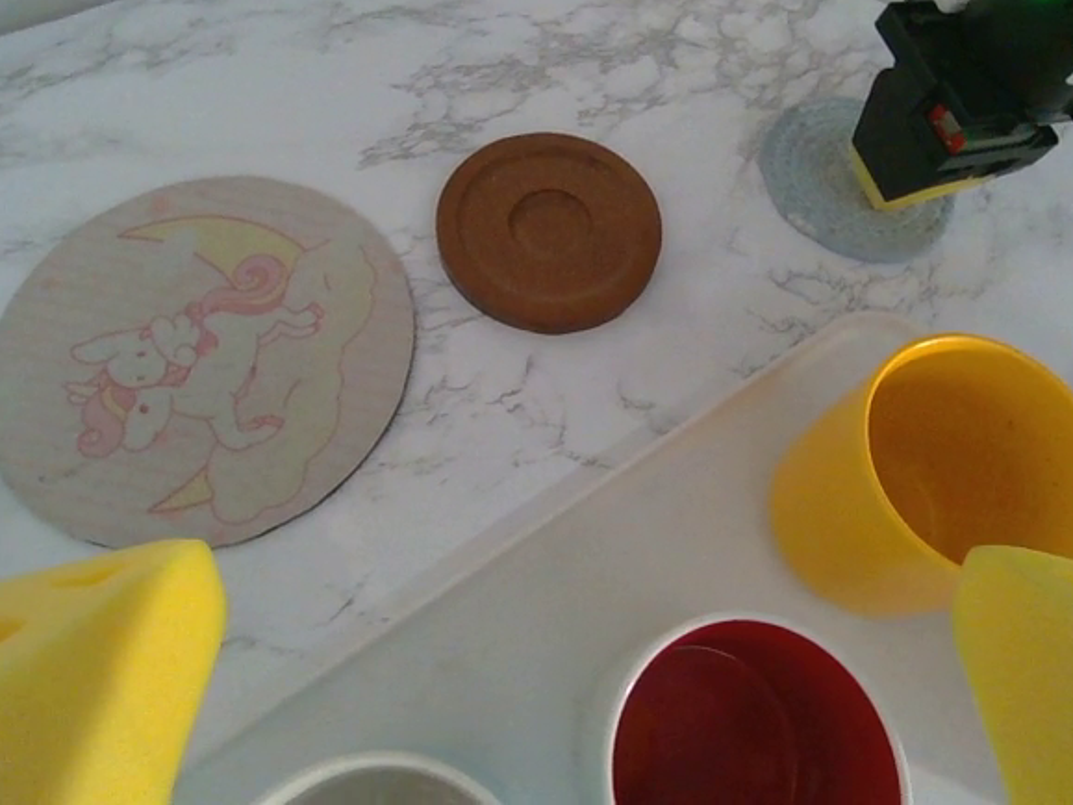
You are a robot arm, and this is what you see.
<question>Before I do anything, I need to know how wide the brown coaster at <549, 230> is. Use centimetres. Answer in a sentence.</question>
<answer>I'd estimate 10.8 centimetres.</answer>
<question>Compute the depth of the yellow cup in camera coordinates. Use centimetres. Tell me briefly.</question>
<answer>Depth: 28.8 centimetres.</answer>
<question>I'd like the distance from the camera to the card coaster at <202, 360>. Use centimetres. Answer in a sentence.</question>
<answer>The depth is 31.2 centimetres.</answer>
